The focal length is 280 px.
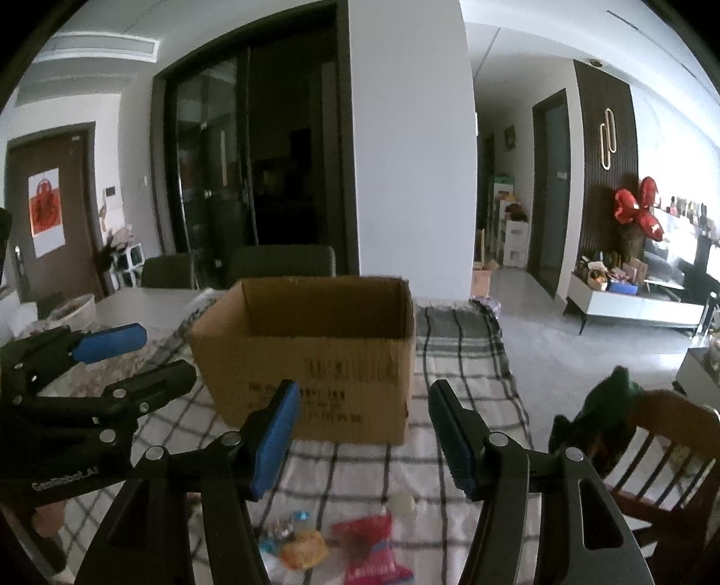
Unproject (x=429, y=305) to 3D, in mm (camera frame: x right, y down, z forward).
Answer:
(147, -10, 615)

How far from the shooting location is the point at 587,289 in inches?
62.67

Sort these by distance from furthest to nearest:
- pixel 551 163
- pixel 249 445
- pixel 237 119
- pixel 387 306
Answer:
pixel 551 163 → pixel 237 119 → pixel 387 306 → pixel 249 445

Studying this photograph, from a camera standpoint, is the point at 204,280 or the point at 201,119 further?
the point at 204,280

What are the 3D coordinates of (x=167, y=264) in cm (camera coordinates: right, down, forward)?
(-74.9, -17.4, 85.4)

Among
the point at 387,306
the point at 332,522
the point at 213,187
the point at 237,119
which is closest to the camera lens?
the point at 332,522

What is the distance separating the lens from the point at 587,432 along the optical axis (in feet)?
0.879

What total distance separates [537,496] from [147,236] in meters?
2.527

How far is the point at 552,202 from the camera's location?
2333 mm

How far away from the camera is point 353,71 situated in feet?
3.274

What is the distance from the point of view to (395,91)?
1.023 metres

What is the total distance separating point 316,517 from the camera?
0.213 m

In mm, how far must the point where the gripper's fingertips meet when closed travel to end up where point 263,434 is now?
58

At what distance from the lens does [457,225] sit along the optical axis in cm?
127.9

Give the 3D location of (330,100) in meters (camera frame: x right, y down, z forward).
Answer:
(-0.185, -1.162, 1.209)

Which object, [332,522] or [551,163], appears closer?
[332,522]

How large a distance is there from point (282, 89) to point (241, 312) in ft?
5.298

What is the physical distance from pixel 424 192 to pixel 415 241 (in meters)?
0.254

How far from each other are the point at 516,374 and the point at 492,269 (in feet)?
2.445

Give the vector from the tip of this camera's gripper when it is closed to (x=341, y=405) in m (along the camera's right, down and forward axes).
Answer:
(-0.024, 0.058, 0.134)

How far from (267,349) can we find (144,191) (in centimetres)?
226.9

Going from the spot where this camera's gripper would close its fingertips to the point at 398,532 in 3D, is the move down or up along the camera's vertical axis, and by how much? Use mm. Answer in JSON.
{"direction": "down", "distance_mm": 170}

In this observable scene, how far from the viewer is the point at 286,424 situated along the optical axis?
0.100 meters

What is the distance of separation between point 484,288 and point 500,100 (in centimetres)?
297.9

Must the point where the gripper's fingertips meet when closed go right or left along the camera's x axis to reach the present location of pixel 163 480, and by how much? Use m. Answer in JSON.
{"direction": "left", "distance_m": 0.058}

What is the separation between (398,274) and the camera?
4.748ft

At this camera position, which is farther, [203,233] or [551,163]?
[551,163]
